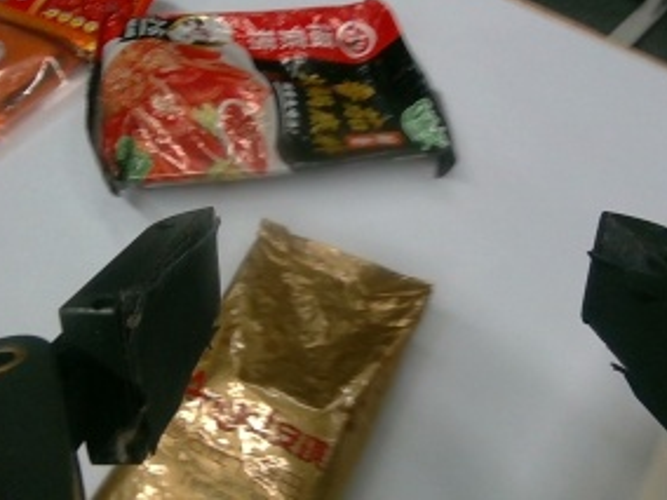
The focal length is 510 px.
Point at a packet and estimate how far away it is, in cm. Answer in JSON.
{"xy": [240, 95], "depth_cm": 29.3}
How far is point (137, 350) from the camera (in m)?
0.065
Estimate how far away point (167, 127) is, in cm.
27.1
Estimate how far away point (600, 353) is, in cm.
25.0
